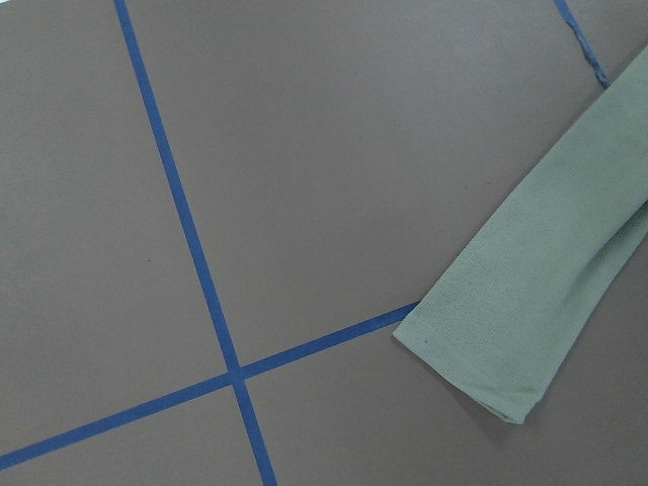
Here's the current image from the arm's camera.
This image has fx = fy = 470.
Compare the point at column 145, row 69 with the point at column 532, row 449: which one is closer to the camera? The point at column 532, row 449.
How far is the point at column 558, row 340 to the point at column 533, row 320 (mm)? Approximately 25 mm.
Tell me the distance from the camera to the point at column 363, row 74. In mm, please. Approximately 430 mm.
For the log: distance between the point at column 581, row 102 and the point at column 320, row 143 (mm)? Approximately 243 mm.
